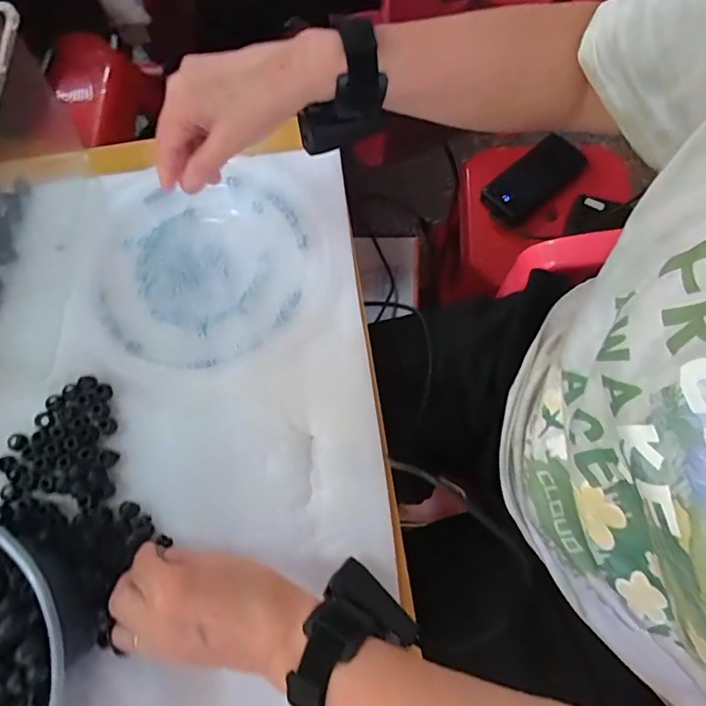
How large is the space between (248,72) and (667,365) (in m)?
0.326

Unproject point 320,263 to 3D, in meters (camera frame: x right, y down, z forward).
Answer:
(-0.032, -0.088, 0.505)

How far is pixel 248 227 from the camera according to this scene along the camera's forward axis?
0.528 metres

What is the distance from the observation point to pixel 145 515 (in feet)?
1.447

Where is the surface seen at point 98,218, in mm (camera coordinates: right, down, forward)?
(-269, -142, 544)

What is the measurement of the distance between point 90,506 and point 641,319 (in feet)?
1.457

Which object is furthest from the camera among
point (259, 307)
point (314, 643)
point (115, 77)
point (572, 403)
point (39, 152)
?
point (115, 77)

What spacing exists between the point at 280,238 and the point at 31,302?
0.256 m

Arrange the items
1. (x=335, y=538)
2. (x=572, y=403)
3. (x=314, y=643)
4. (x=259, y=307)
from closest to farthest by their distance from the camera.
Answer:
1. (x=314, y=643)
2. (x=572, y=403)
3. (x=335, y=538)
4. (x=259, y=307)

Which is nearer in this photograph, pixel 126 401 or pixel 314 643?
pixel 314 643

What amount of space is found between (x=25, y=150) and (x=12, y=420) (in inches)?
12.99

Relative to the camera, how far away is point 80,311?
50.8 cm

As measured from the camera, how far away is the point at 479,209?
787mm

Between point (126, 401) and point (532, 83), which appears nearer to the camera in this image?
point (532, 83)

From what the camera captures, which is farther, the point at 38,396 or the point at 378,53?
the point at 38,396

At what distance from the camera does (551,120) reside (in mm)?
412

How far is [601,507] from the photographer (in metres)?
0.369

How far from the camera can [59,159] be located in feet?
1.843

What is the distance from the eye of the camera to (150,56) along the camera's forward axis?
1089 mm

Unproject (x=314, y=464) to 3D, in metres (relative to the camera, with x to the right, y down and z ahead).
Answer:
(-0.034, 0.099, 0.457)

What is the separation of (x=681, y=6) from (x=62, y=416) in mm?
542

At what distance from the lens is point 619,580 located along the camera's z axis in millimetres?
368

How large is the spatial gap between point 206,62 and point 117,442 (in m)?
0.321
